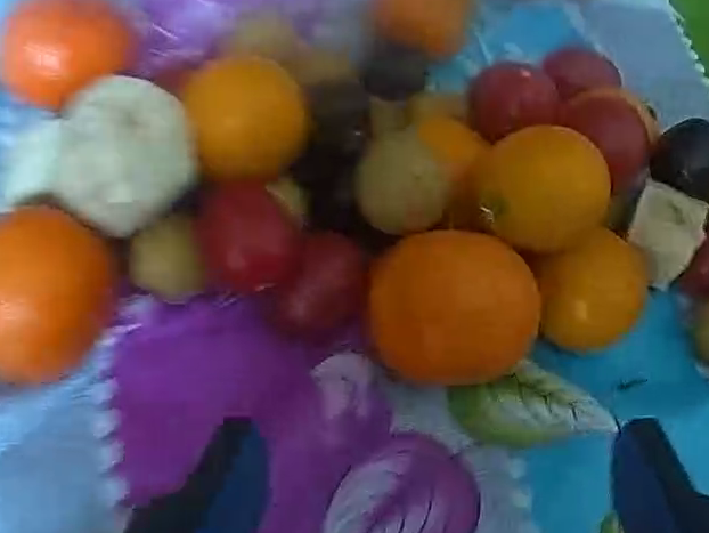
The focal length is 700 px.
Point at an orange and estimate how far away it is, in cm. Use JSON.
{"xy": [451, 301], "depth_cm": 16.5}
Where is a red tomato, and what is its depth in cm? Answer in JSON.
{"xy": [249, 240], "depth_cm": 16.0}
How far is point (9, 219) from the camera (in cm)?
14.2
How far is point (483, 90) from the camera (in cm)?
21.5
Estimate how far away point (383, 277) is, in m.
0.17
